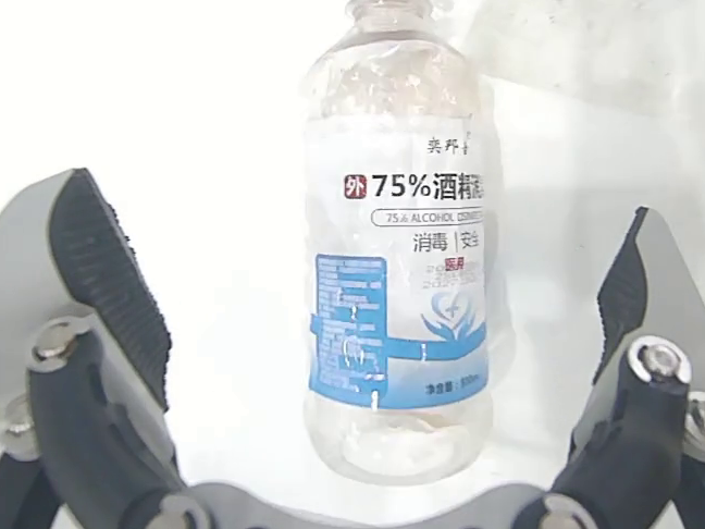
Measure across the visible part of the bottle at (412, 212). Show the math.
True span ≈ 5.7 cm
Edges: (307, 212), (484, 212)
Span in the image = 484 - 307 = 177 px
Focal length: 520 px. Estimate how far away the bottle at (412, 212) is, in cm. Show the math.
Distance from the camera = focal length × true span / span in the image = 520 × 5.7 / 177 = 16.7 cm
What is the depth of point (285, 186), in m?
0.236
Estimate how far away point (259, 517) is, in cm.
6.2
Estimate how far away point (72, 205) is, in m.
0.094
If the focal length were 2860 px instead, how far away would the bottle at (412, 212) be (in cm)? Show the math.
Distance from the camera = focal length × true span / span in the image = 2860 × 5.7 / 177 = 92.1 cm
